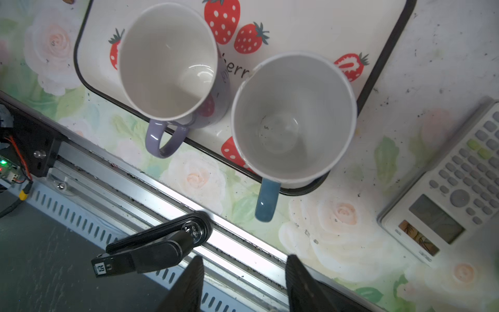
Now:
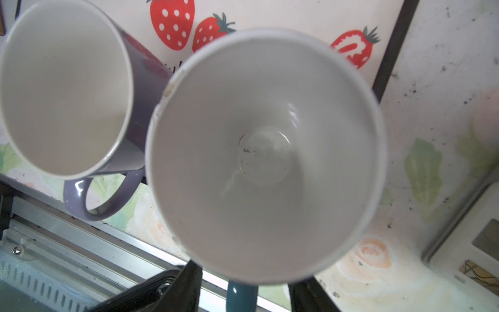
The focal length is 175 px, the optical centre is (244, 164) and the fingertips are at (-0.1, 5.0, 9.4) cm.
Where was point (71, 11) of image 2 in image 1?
[180, 11]
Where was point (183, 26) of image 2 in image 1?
[229, 27]
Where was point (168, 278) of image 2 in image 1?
[191, 218]
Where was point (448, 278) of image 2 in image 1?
[391, 232]
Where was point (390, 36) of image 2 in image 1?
[376, 62]
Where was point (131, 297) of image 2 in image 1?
[159, 231]
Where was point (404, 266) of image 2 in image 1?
[364, 224]
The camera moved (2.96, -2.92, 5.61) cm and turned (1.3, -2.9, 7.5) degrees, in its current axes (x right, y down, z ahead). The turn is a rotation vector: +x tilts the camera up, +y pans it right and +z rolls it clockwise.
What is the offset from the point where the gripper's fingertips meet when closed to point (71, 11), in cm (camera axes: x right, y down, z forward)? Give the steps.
Same point in image 1: (180, 11)
Lens distortion: small
Without the rotation = (180, 11) rotated by (-1.3, 2.9, -7.5) degrees = (173, 29)
Shift in x = 173 - 71 = 102 px
Pixels from centre = 173 - 244 = -71 px
Depth = (focal length · move right - pixels from centre · move ahead) / shift = (175 · 2.96 - (-71) · 5.61) / 102 = (518 - (-398.31)) / 102 = 916.31 / 102 = 9.0 cm
Right of the camera ≈ -8.8 cm
Down from the camera ≈ -7.4 cm
From the fingertips = (right, down, depth) - fingertips = (-8.8, -7.4, 9.0) - (-0.1, 5.0, 9.4) = (-8.7, -12.4, -0.4) cm
Between the fingers? no
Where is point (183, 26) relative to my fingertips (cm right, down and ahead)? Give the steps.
Same point in image 1: (229, 27)
Lens distortion: small
Without the rotation = (229, 27) rotated by (-1.3, 2.9, -7.5) degrees = (221, 36)
Shift in x = 221 - 183 = 38 px
Pixels from centre = 221 - 244 = -23 px
Depth = (focal length · move right - pixels from centre · move ahead) / shift = (175 · 2.96 - (-23) · 5.61) / 38 = (518 - (-129.03)) / 38 = 647.03 / 38 = 17.0 cm
Right of the camera ≈ -5.9 cm
Down from the camera ≈ -12.6 cm
From the fingertips = (right, down, depth) - fingertips = (-5.9, -12.6, 17.0) - (-0.1, 5.0, 9.4) = (-5.8, -17.6, 7.6) cm
Between the fingers? no
